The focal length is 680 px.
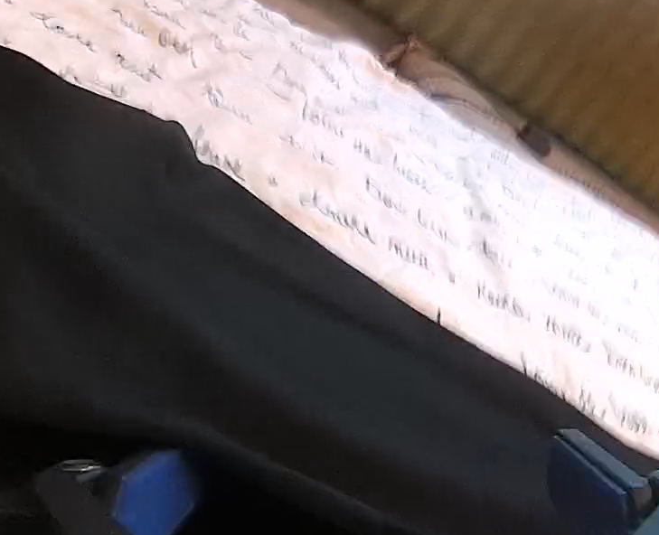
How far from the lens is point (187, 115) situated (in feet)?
1.242

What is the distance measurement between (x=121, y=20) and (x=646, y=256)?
28.89 inches

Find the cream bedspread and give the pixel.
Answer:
[398, 143]

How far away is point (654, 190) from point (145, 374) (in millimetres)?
1887

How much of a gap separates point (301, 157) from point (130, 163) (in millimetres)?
168

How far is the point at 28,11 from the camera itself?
14.37 inches

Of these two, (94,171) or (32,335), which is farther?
(94,171)

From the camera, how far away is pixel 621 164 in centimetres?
171.8

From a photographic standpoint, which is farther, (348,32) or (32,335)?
(348,32)

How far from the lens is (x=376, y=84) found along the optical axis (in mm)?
691

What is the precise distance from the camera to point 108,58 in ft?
1.244

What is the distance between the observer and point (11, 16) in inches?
13.69

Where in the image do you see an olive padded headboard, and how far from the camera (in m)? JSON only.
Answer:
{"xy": [624, 34], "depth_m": 1.508}

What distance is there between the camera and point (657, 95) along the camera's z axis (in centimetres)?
161.0

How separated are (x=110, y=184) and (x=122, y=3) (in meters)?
0.273

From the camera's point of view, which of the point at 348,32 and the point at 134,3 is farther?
the point at 348,32

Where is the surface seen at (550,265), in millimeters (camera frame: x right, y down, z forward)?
(187, -2, 551)

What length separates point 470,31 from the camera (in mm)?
1484

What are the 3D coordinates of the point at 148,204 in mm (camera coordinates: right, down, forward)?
(-72, -25, 261)
